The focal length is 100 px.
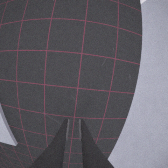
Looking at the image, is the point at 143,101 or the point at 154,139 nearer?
the point at 154,139

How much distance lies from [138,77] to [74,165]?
50.4 cm

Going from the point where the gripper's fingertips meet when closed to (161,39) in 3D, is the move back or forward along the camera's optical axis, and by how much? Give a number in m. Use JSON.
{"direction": "forward", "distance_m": 0.177}

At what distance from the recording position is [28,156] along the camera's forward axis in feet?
0.478

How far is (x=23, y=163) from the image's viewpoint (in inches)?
6.05

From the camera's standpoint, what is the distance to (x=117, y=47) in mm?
111

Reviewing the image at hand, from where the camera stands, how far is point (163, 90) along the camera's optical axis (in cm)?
29.7

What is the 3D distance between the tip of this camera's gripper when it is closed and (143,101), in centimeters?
43.1

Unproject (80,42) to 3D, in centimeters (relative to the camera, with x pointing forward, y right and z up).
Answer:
(10.6, -0.4, 4.9)

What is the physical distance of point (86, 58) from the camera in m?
0.111

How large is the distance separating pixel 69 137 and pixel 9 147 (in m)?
0.155

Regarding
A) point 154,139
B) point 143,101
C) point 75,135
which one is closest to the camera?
point 75,135

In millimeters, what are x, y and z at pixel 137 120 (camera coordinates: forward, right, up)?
(438, 286, -194)

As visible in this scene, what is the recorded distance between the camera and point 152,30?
1.136 ft

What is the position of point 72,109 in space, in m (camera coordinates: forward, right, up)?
(0.125, -0.014, -0.034)

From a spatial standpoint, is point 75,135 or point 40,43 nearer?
point 40,43

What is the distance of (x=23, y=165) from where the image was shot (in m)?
0.157

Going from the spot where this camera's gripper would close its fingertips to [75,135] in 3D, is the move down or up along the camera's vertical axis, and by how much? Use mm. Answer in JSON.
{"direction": "down", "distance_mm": 31}

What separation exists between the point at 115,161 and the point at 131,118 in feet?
1.199

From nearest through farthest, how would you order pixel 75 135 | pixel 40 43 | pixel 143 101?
pixel 40 43
pixel 75 135
pixel 143 101

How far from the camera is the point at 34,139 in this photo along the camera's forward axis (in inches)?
5.26

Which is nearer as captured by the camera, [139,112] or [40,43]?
[40,43]

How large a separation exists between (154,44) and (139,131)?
16.85 inches

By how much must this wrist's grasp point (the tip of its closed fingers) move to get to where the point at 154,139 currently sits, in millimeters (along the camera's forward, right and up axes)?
(161, 312, -179)

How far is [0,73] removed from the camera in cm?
10.3

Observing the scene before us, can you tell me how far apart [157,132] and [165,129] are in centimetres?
4.1

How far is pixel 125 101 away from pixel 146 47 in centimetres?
44.3
